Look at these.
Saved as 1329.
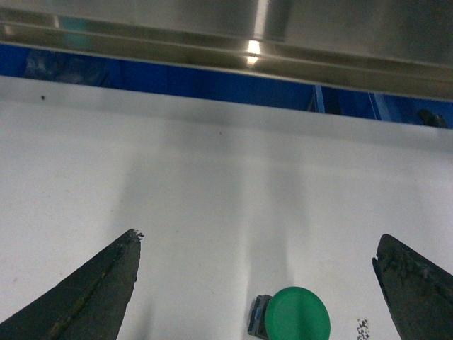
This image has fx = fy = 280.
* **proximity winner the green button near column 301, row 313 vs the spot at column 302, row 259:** The green button near column 301, row 313
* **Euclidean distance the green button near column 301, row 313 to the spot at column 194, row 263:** 11.1 centimeters
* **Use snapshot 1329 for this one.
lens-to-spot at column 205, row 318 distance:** 22.6 centimeters
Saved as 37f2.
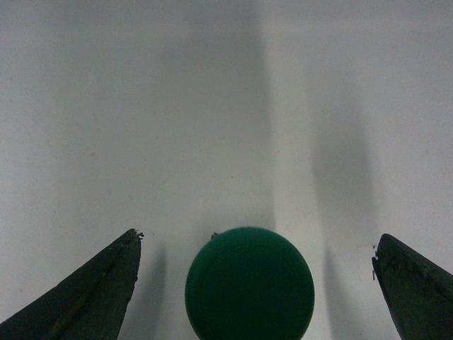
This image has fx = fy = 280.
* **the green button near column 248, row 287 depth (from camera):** 8.1 centimeters
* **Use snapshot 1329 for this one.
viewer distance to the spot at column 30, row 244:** 24.6 centimeters
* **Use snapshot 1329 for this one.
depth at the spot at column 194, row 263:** 24.7 centimeters
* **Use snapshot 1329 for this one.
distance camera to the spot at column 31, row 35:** 25.0 centimeters
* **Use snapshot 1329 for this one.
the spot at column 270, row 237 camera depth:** 26.6 centimeters
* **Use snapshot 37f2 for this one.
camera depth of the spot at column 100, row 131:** 17.9 centimeters
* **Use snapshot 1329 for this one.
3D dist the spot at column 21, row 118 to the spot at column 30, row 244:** 15.2 centimeters
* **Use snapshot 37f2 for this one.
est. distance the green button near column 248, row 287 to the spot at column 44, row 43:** 21.9 centimeters
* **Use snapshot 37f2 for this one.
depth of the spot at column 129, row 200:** 16.8 centimeters
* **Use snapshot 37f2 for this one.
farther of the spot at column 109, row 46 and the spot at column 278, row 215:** The spot at column 109, row 46
